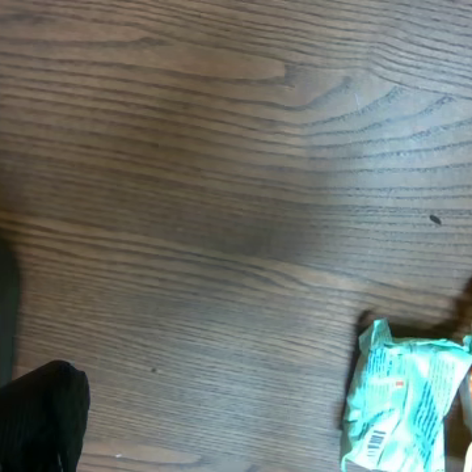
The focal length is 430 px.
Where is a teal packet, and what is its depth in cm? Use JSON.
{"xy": [411, 371], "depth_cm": 26.5}
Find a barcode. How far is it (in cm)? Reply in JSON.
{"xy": [376, 441], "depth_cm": 28.6}
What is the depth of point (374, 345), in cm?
26.4
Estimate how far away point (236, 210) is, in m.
0.275
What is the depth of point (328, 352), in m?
0.297
